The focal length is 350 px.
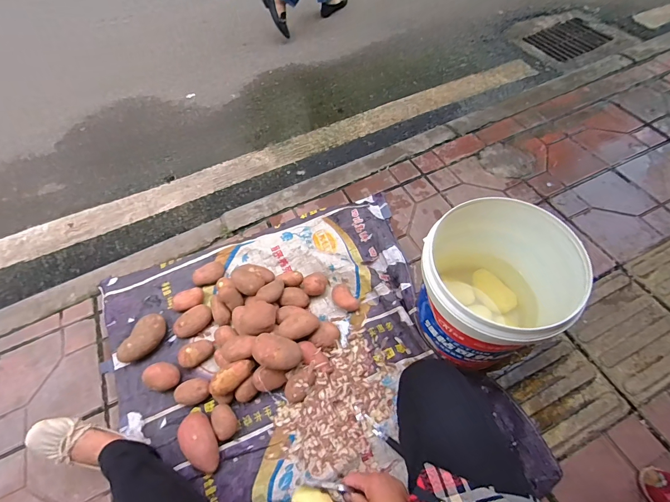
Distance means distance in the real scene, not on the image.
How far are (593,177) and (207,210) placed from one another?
56.65 inches

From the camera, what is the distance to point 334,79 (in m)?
1.740

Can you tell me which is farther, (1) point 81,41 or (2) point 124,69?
(1) point 81,41

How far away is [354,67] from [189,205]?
3.643 ft

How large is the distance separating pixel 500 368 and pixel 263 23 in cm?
211.0

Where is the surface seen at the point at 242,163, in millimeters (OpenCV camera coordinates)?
(-395, -374, 1473)

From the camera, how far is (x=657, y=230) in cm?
111.1

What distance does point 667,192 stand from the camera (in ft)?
3.930

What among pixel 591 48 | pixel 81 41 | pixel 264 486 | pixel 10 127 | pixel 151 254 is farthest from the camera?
pixel 81 41

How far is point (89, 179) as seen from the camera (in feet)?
4.806

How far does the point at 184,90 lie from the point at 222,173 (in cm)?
63.9

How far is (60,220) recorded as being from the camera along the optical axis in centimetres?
135.4

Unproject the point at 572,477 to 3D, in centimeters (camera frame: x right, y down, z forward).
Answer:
(52.9, 50.5, 77.0)

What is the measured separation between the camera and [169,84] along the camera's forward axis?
5.803ft

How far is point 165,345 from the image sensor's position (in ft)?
3.316

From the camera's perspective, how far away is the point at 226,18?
79.90 inches

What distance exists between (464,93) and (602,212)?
32.84 inches

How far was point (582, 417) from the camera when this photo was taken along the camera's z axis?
85.0cm

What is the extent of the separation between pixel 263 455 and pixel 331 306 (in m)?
0.416

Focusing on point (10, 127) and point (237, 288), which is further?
point (10, 127)

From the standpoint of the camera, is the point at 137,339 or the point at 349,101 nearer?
the point at 137,339

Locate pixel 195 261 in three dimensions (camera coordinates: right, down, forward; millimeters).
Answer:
(-466, 36, 1159)

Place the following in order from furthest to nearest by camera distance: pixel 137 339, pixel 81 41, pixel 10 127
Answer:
1. pixel 81 41
2. pixel 10 127
3. pixel 137 339
